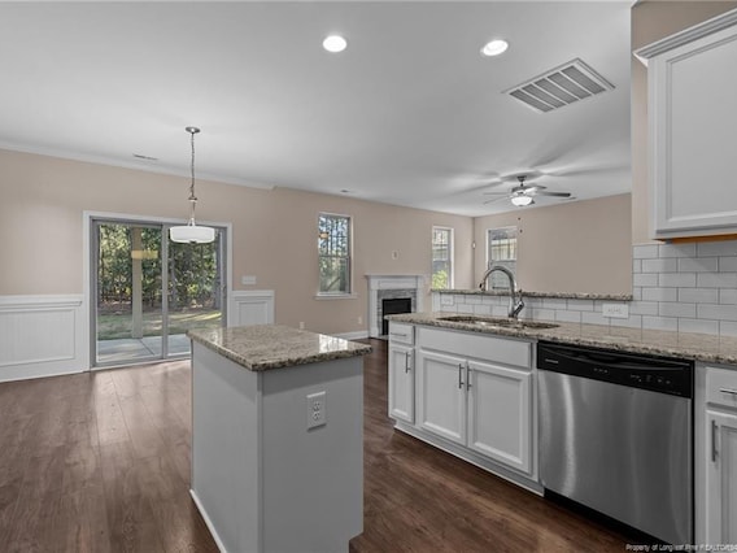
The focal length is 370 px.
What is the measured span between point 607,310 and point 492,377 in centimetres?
80

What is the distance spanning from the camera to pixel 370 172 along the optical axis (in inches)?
217

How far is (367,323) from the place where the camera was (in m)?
7.41

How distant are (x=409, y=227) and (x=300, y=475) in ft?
23.5

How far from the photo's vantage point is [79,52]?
2436 millimetres

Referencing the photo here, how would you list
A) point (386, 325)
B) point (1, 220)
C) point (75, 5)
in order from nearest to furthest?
point (75, 5) → point (1, 220) → point (386, 325)

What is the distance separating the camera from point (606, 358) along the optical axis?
1.77 meters

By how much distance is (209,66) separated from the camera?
2659 mm

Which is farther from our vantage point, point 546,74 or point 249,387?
point 546,74

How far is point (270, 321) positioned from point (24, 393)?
315 cm

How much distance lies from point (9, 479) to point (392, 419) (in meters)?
2.56

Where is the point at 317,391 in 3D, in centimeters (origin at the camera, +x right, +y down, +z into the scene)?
(-20, 43, 140)

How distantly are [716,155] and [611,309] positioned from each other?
0.92m

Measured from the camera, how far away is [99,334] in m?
4.72

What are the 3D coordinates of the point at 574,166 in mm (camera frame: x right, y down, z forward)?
(2887, -1547, 5408)

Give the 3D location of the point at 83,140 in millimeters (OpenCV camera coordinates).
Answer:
(-3181, -1512, 3996)

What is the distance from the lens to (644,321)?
217cm

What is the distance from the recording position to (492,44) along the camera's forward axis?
2.51m

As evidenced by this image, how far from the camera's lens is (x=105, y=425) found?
294cm

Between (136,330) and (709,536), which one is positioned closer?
(709,536)

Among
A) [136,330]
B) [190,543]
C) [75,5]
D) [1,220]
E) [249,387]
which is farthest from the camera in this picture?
[136,330]

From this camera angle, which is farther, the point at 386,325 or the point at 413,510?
the point at 386,325

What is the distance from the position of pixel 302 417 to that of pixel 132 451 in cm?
195
